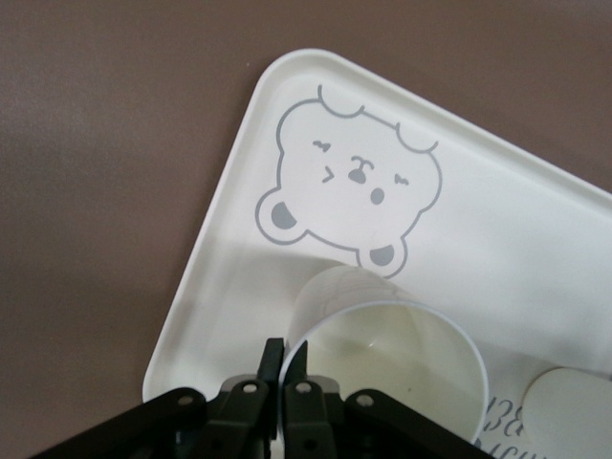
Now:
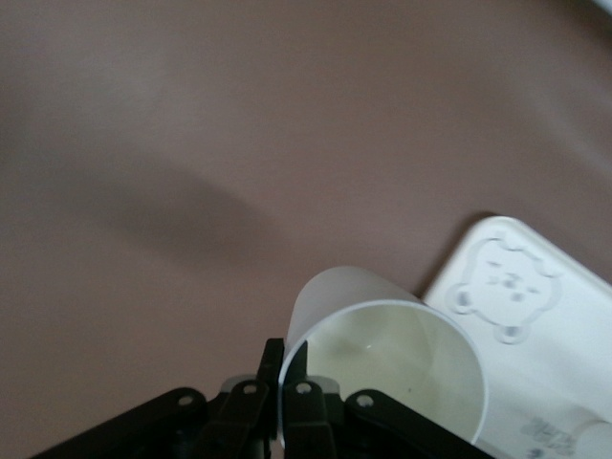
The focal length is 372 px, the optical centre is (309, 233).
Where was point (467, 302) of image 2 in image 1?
[290, 221]
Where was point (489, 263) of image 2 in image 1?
[311, 146]
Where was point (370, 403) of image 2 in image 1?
on the gripper
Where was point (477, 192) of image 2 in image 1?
[261, 25]
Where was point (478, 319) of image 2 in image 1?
[319, 247]
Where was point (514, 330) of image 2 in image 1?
[387, 253]
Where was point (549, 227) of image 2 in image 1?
[401, 69]
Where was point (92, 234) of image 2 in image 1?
out of view
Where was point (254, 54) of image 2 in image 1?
out of view
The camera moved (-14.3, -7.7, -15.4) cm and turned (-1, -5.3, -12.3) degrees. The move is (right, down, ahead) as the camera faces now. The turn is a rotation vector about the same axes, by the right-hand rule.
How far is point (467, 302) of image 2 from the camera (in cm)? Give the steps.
Match in image 1: (290, 221)
Lens distortion: small
With the camera's turn undone = (290, 221) rotated by (1, 5.3, 12.3) degrees = (328, 214)
Parallax in x = 328 - 467 = -139 px
Pixels from centre = 328 - 309 = 19 px
Depth = (focal length * move right - pixels from centre * move ahead) / parallax = (372 * (-14.3) - 19 * (-15.4)) / (-139) = (-5319.6 - (-292.6)) / (-139) = -5027 / (-139) = 36.2 cm
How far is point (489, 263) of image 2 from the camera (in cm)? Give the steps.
Match in image 1: (311, 146)
Lens distortion: small
With the camera's turn undone = (311, 146) rotated by (1, 5.3, 12.3) degrees = (365, 145)
Parallax in x = 365 - 489 = -124 px
Pixels from centre = 365 - 309 = 56 px
Depth = (focal length * move right - pixels from centre * move ahead) / parallax = (372 * (-14.3) - 56 * (-15.4)) / (-124) = (-5319.6 - (-862.4)) / (-124) = -4457.2 / (-124) = 35.9 cm
